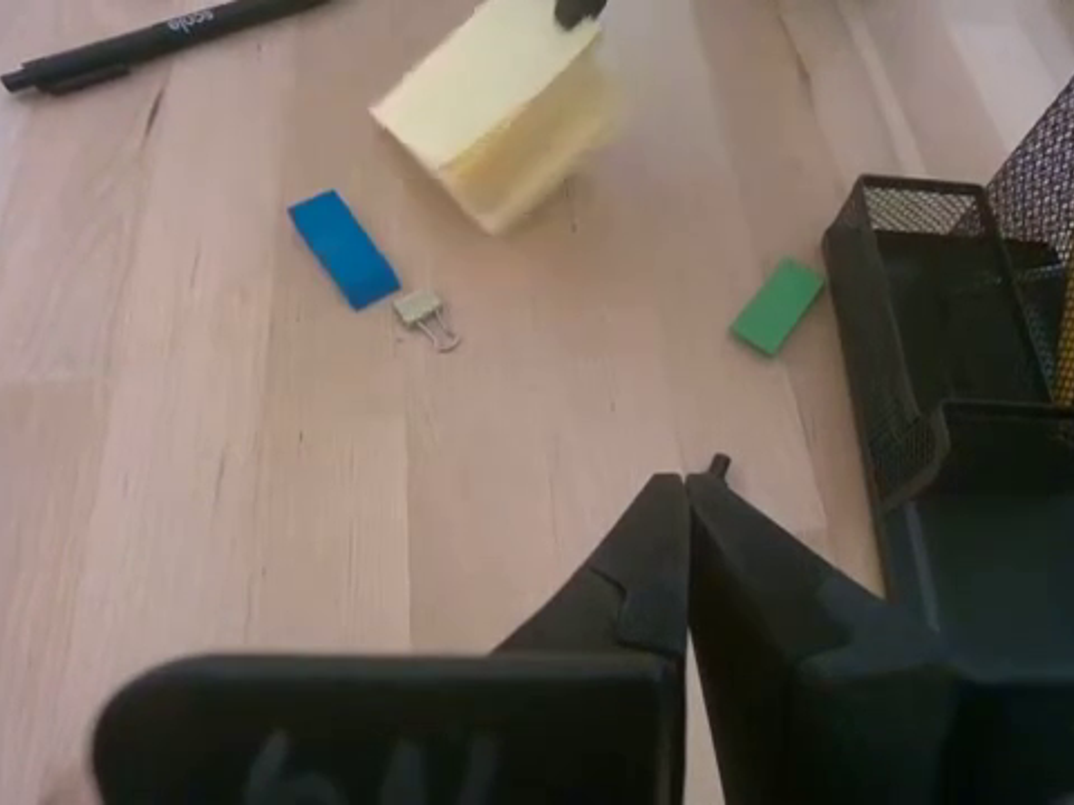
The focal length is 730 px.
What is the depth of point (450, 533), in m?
0.234
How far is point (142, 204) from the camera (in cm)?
27.1
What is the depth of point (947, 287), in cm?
30.1
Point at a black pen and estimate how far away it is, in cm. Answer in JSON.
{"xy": [97, 63], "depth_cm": 28.8}
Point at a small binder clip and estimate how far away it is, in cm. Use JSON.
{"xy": [421, 305], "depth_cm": 26.5}
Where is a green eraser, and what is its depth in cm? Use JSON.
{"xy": [775, 311], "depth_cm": 28.4}
